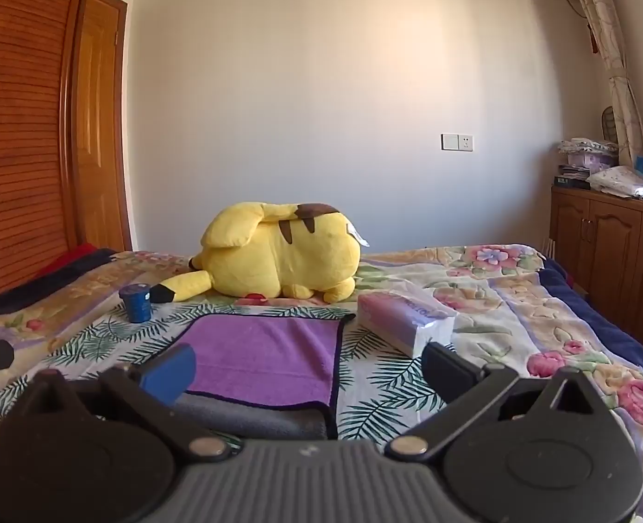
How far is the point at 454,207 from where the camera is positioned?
1.712 m

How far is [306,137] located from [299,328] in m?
1.371

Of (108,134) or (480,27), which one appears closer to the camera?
(480,27)

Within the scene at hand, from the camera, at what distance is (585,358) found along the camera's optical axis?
44.8 cm

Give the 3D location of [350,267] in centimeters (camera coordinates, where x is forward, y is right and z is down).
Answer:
(78.6, 6.6, 1.4)

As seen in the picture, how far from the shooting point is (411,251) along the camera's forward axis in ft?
3.440

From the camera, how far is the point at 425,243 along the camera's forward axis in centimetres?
178.5

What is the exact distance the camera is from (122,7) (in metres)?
1.488

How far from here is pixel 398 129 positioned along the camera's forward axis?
64.89 inches

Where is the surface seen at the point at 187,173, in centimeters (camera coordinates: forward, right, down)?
(184.8, -77.8, -51.4)

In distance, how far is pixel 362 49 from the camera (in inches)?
61.21

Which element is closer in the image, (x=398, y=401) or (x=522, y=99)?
(x=398, y=401)

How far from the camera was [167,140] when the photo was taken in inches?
71.16

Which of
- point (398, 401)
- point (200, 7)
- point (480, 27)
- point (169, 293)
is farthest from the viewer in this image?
point (200, 7)

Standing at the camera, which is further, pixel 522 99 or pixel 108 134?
pixel 108 134

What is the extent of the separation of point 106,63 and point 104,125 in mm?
416

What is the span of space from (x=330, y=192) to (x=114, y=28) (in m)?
1.781

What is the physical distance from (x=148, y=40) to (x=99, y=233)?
126.5 centimetres

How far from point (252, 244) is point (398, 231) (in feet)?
3.805

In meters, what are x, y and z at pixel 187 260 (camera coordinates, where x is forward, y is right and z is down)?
(1.096, -0.449, -0.005)

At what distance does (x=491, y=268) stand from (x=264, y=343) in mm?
703

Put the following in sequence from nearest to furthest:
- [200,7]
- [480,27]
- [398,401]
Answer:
1. [398,401]
2. [480,27]
3. [200,7]

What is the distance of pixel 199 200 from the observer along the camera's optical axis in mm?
1885
